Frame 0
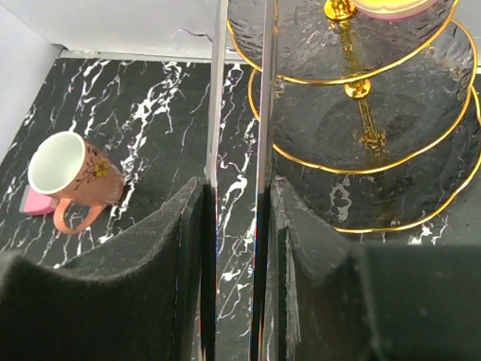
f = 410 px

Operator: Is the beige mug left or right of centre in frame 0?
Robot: Left
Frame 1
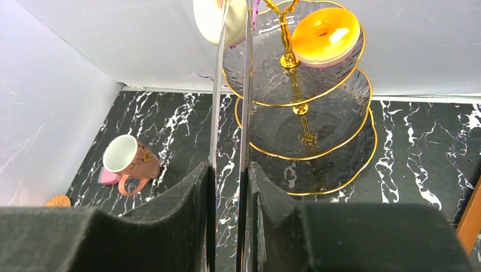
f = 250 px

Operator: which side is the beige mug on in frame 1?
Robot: Left
